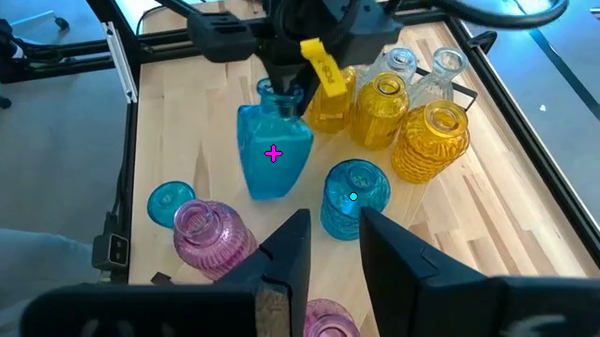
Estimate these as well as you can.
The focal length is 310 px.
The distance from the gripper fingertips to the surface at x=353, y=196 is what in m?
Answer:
0.173 m
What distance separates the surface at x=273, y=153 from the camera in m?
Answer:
0.305 m
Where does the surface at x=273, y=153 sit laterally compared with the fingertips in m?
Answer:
left: 0.043 m
